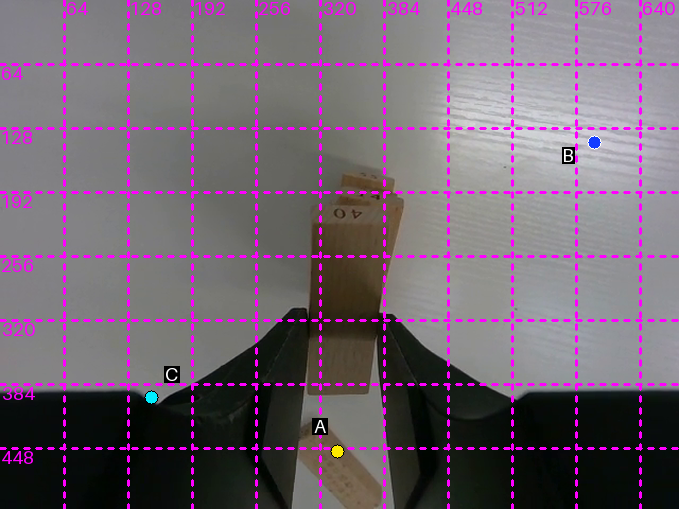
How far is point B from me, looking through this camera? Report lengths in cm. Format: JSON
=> {"answer_cm": 19.9}
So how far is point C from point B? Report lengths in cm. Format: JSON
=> {"answer_cm": 31.6}
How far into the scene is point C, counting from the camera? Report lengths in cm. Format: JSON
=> {"answer_cm": 29.5}
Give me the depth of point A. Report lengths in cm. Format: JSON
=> {"answer_cm": 27.8}
